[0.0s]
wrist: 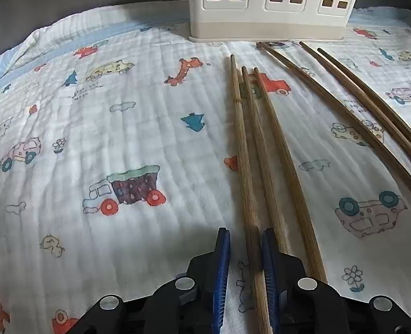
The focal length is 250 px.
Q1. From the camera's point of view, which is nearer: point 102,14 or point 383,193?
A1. Point 383,193 is the nearer one.

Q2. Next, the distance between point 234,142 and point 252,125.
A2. Somewhere around 0.019 meters.

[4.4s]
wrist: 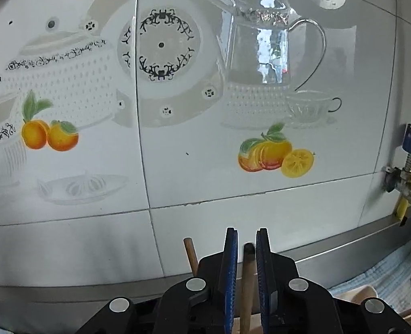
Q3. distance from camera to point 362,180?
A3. Its depth is about 0.323 meters.

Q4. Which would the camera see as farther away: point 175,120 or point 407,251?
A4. My answer is point 407,251.

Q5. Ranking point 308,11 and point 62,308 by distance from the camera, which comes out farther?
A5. The farther one is point 62,308.

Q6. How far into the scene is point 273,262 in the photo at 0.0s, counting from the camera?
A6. It's about 0.089 meters away.

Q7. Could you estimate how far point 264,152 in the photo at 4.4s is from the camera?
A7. I'd say 0.265 meters.

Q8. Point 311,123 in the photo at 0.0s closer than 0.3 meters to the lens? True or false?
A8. True.

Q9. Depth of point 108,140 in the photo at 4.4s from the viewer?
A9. Somewhere near 0.222 meters.

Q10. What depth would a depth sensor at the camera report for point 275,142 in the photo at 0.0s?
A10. 0.160 meters.

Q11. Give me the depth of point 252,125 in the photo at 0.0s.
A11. That's 0.167 meters.

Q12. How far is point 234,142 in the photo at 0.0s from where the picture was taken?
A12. I'd say 0.162 meters.

